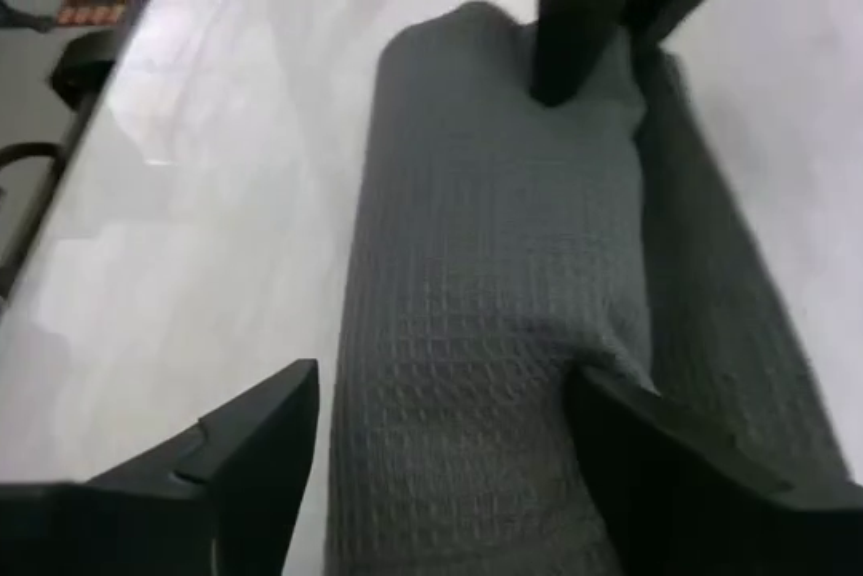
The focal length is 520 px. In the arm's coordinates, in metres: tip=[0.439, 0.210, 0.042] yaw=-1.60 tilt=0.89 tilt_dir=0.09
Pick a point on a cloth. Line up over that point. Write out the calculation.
Cloth: at (600, 346)
Spot straight below the gripper: (448, 378)
Error right in the image ≈ 0.031 m
Error up in the image ≈ 0.004 m
Image right, in the arm's axes = (cos(yaw), sin(yaw)) = (cos(-1.60), sin(-1.60)) = (-0.029, -1.000)
Image up, in the arm's axes = (-sin(yaw), cos(yaw)) = (1.000, -0.029)
Move = error right × image right + error up × image up = 0.031 × (-0.029, -1.000) + 0.004 × (1.000, -0.029) = (0.003, -0.031) m
Target = tip + move = (0.439, 0.210) + (0.003, -0.031) = (0.442, 0.179) m
Length of the move = √(0.003² + (-0.031)²) = 0.031 m
Already lined up (within 0.02 m)? 0.031 ≥ 0.02, so no
